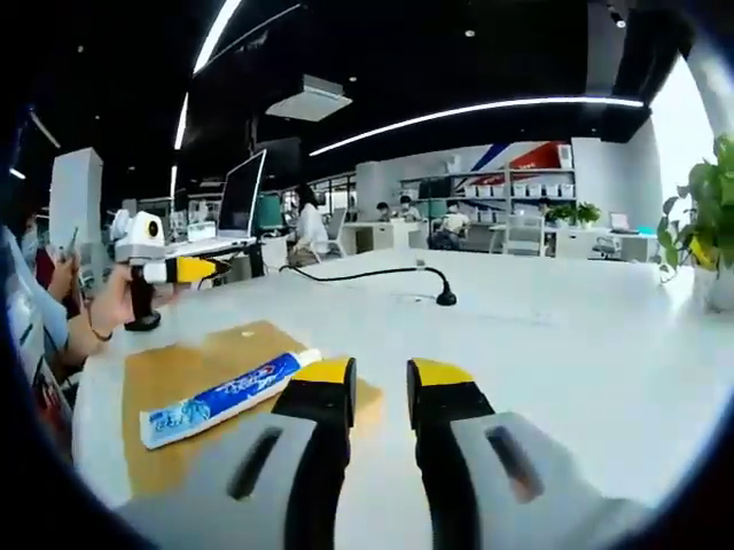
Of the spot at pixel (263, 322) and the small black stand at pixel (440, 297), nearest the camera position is the spot at pixel (263, 322).
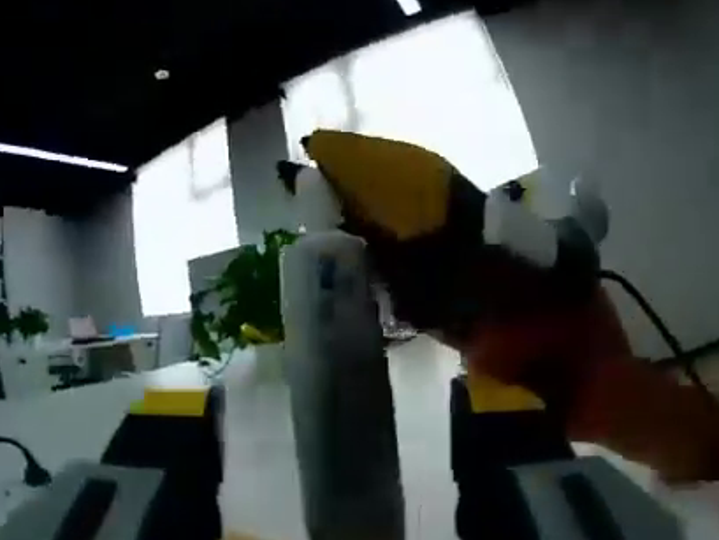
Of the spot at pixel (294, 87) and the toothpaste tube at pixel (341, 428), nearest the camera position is the toothpaste tube at pixel (341, 428).
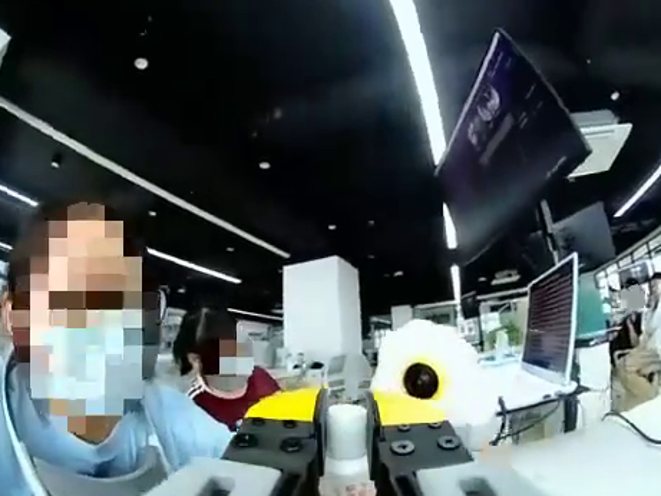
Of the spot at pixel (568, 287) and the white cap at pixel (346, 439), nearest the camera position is the white cap at pixel (346, 439).
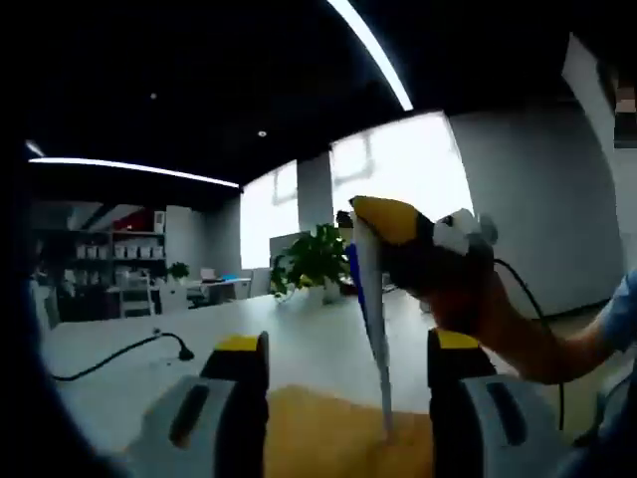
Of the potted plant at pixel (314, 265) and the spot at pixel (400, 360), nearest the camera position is the spot at pixel (400, 360).
